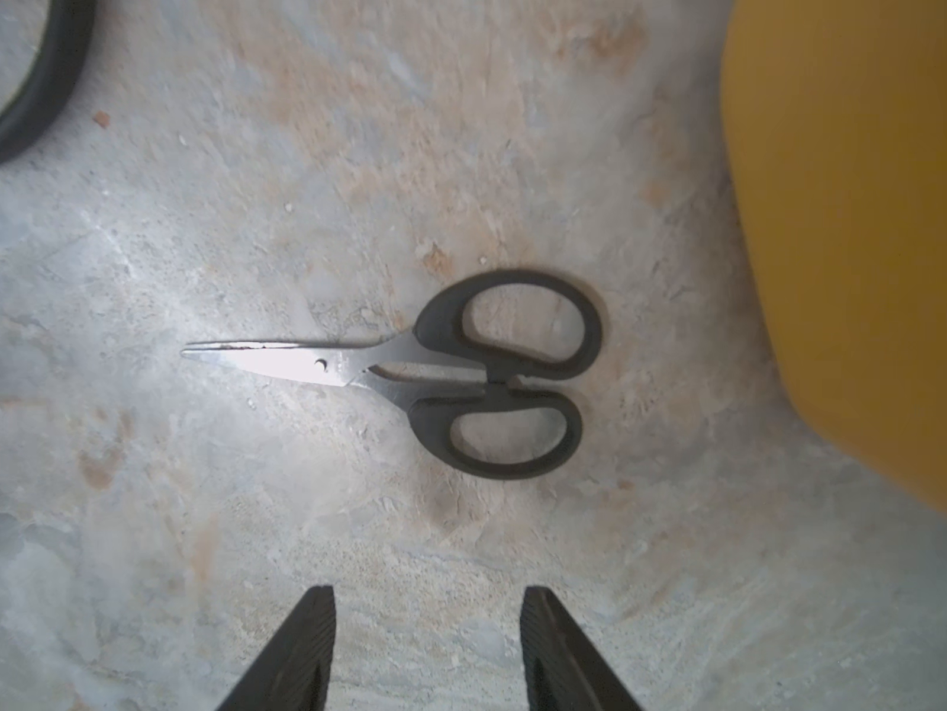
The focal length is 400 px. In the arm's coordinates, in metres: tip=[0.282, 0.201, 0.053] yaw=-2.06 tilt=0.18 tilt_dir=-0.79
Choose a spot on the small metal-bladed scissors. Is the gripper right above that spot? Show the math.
Small metal-bladed scissors: pixel (434, 344)
Spot straight below the gripper: (425, 492)
Offset right in the image ≈ 0.002 m
Offset up in the image ≈ 0.049 m
Image right, in the arm's axes = (cos(yaw), sin(yaw)) = (cos(-2.06), sin(-2.06)) = (-0.470, -0.883)
Image up, in the arm's axes = (-sin(yaw), cos(yaw)) = (0.883, -0.470)
Move = offset right · image right + offset up · image up = 0.002 · (-0.470, -0.883) + 0.049 · (0.883, -0.470) = (0.042, -0.025) m
New position = tip + move = (0.282, 0.201) + (0.042, -0.025) = (0.324, 0.176) m
Length of the move = √(0.042² + (-0.025)²) = 0.049 m
Lined up (within 0.02 m)? 0.049 ≥ 0.02, so no
